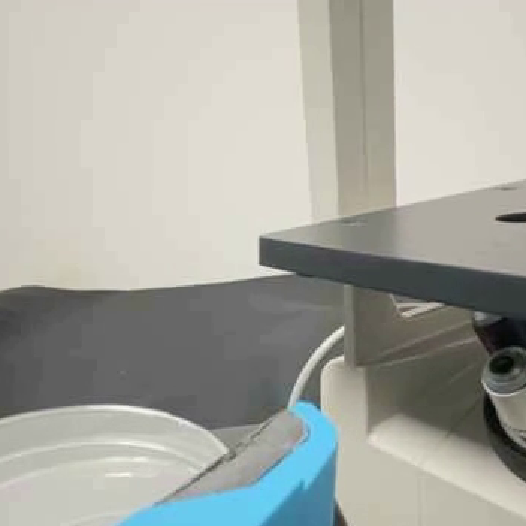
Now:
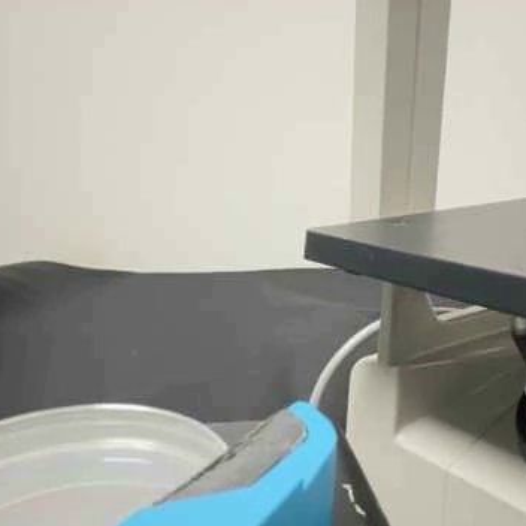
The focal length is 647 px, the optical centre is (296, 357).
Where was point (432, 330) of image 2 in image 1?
[397, 328]
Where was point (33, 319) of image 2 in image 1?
[20, 344]
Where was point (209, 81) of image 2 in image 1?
[183, 96]
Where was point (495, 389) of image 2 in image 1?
[463, 382]
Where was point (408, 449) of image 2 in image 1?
[381, 448]
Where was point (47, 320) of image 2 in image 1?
[34, 344]
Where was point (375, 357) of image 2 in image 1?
[342, 359]
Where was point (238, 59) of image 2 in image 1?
[209, 71]
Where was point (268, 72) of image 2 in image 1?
[240, 82]
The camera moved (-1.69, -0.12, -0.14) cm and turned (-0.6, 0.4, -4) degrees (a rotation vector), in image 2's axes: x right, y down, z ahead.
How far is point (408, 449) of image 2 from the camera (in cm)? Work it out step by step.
Same point in image 1: (381, 448)
Lens distortion: small
With the camera's turn undone = (381, 448) rotated by (0.6, -0.4, 4) degrees = (370, 447)
Disparity in x = 370 - 408 = -38 px
Pixels from centre = 370 - 296 = 74 px
Depth = (focal length * move right - pixels from centre * move ahead) / disparity = (647 * (-1.69) - 74 * (-0.14)) / (-38) = (-1093.43 - (-10.36)) / (-38) = -1083.07 / (-38) = 28.5 cm
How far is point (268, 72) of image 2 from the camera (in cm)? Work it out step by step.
Same point in image 1: (240, 82)
Lens distortion: small
With the camera's turn undone = (240, 82) rotated by (0.6, -0.4, 4) degrees = (255, 70)
Disparity in x = 255 - 268 = -13 px
Pixels from centre = 255 - 296 = -41 px
Depth = (focal length * move right - pixels from centre * move ahead) / disparity = (647 * (-1.69) - (-41) * (-0.14)) / (-13) = (-1093.43 - 5.74) / (-13) = -1099.17 / (-13) = 84.6 cm
